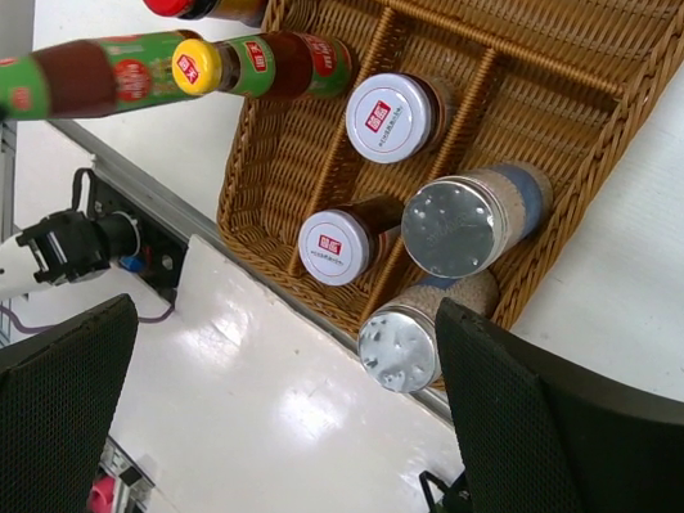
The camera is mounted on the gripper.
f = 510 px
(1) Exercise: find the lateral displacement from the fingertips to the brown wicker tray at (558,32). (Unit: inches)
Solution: Right: 7.4 inches.
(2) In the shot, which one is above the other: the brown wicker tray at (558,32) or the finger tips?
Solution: The brown wicker tray at (558,32).
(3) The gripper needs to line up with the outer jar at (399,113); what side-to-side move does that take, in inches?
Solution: Right: 2.7 inches.
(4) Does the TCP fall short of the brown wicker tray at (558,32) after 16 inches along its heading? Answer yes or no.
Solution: No.
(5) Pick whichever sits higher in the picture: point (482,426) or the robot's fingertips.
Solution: The robot's fingertips.
